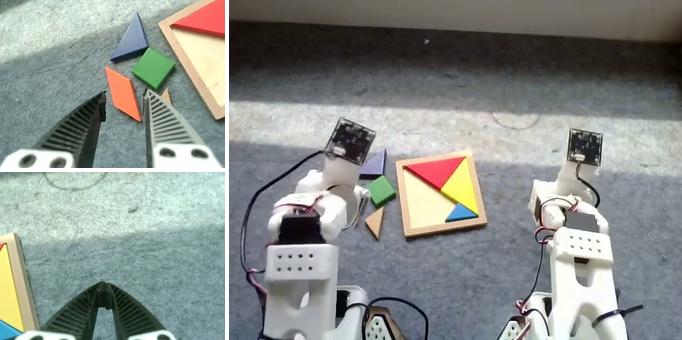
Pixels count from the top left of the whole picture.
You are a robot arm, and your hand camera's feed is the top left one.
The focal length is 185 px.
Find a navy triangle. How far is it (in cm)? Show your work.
Position in the image: (130, 39)
Endpoints: (123, 35), (147, 48)
Span in the image = √((147 - 123)² + (48 - 35)²) = 27 px
Physical span ≈ 3.2 cm
Depth = focal length · physical span / span in the image = 185 · 3.2 / 27 = 21.9 cm
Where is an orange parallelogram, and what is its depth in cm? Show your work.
Position in the image: (123, 93)
Endpoints: (111, 96), (134, 91)
Span in the image = √((134 - 111)² + (96 - 91)²) = 24 px
Physical span ≈ 2.7 cm
Depth = focal length · physical span / span in the image = 185 · 2.7 / 24 = 20.8 cm
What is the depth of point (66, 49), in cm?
24.9
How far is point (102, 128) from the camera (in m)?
0.22
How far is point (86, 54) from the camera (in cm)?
24.0
